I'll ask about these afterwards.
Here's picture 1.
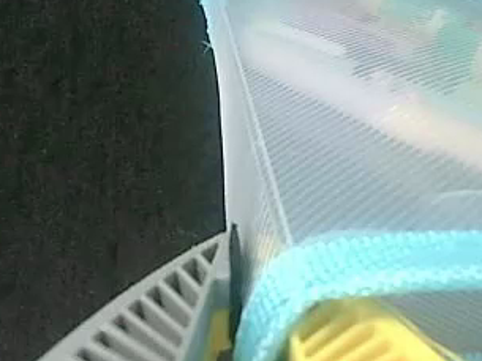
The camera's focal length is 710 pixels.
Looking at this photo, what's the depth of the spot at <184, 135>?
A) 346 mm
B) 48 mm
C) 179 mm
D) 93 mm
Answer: A
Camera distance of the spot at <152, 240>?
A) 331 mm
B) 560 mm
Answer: A
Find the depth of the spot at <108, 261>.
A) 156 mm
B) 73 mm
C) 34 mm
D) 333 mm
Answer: D
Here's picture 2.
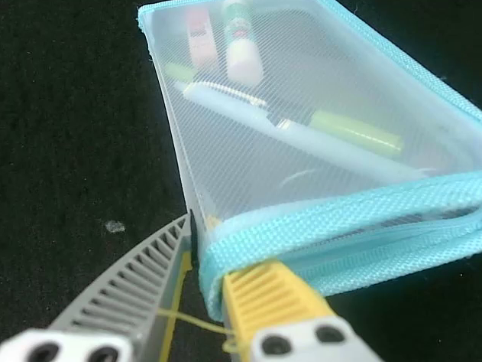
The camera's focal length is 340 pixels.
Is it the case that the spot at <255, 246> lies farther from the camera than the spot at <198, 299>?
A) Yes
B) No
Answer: B
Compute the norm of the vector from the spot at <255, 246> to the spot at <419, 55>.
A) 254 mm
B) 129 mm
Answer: A
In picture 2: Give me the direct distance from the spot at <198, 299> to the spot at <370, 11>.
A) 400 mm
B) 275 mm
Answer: B
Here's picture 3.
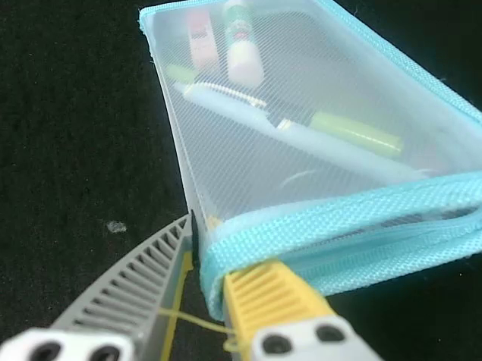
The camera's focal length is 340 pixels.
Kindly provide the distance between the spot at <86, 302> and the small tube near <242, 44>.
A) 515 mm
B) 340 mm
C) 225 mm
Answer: C
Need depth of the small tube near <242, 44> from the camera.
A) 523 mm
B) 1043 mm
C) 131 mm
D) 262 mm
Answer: D
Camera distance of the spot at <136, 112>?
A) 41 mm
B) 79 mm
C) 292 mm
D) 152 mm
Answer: C
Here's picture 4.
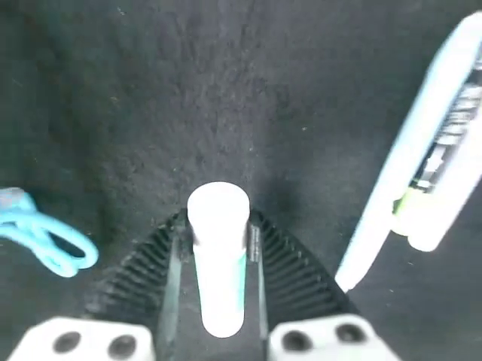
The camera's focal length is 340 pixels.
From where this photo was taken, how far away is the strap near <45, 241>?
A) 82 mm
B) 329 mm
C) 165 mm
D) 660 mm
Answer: C
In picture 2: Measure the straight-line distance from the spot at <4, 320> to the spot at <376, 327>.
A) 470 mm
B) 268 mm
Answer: B
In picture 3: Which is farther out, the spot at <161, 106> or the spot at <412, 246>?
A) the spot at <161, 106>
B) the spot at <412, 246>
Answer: A
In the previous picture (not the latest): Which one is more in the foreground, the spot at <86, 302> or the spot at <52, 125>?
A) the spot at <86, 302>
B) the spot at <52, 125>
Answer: A
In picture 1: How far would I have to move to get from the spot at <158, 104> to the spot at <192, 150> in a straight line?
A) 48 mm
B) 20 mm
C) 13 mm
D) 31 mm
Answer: D
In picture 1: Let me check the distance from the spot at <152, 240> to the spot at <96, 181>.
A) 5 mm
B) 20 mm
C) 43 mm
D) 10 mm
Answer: C
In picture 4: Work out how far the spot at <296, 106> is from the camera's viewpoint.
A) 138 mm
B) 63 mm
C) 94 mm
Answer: A
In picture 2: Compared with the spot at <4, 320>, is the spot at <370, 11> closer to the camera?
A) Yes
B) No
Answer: B
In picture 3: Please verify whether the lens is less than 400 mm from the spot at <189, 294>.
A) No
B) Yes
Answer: B
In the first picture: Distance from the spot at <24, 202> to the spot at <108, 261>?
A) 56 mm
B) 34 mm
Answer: A
